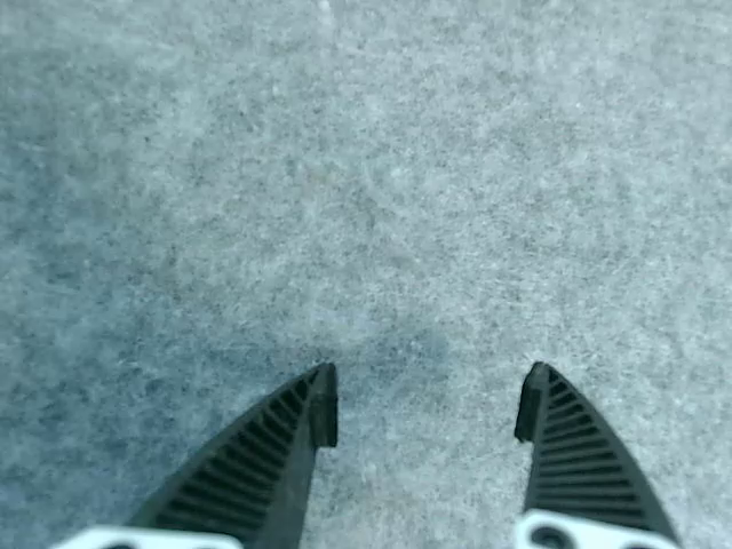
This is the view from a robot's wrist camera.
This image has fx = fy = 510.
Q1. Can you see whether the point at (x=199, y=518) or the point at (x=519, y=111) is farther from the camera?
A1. point at (x=519, y=111)

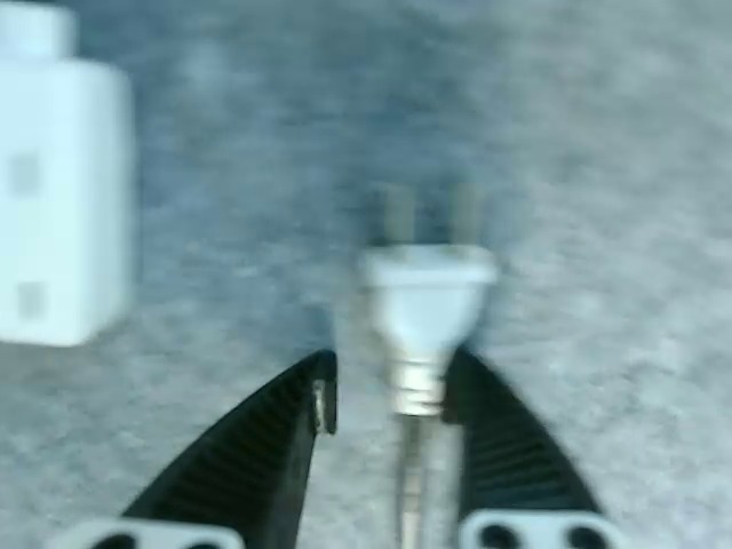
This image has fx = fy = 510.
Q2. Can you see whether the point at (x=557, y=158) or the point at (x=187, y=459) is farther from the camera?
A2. point at (x=557, y=158)

